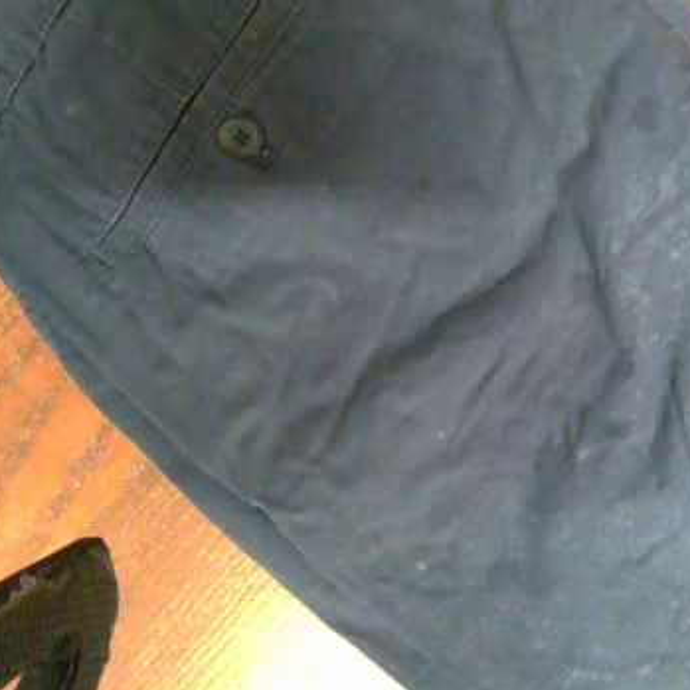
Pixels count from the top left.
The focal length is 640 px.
- Is the closest approach of the TCP's axis to the navy cloth at pixel [534, 313] within 2.1 centimetres? True or false?
= False.
- vertical offset of the dark button at pixel [240, 129] from the tool axis in the tool frame in cm? Just the number. Positive means down.
= -4.8
- In the left-right direction, how far is the dark button at pixel [240, 129] from the fingers in cm? Just the number. Use signs: + is right.
= -7.0
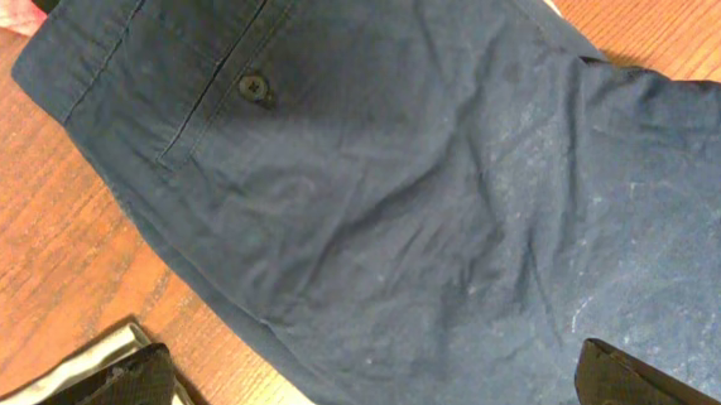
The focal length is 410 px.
- Is the closest approach of the TCP's axis to the navy cloth at pixel [441, 199] within 3 centimetres? True or false?
= False.
- vertical offset of the dark button at pixel [253, 82] from the tool axis in the tool frame in cm? Just the number. Positive means down.
= -4.8
- In the left-right direction, how far is the dark button at pixel [253, 82] from the fingers in cm? Just the number. Use signs: + is right.
= -7.0
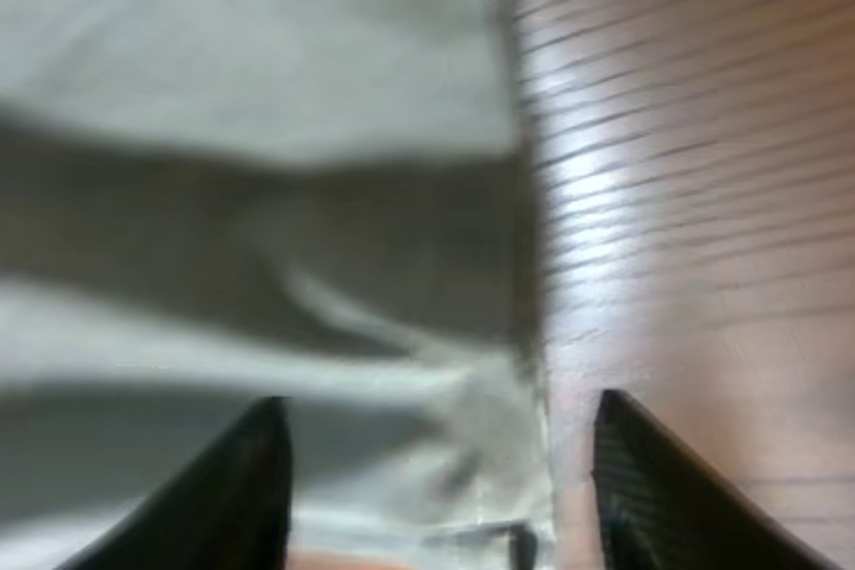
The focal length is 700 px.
- In the left-right direction, how far is the cloth at pixel [140, 183] from the fingers in cm? Just the number. Positive means right.
= -7.5
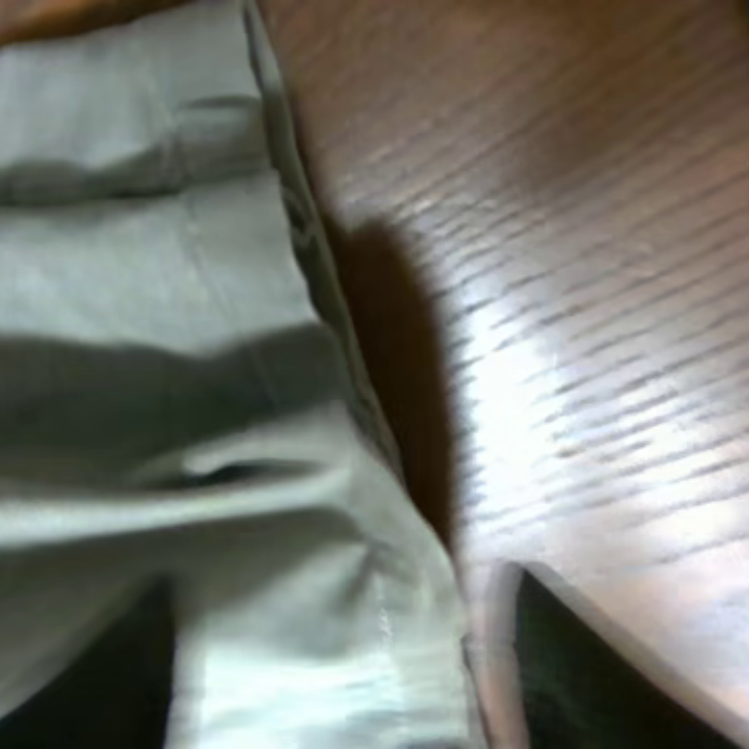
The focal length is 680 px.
- In the left-right direction, how far is the cloth at pixel [28, 406] from the fingers in cm? Just the number. Count right as positive.
= -7.7
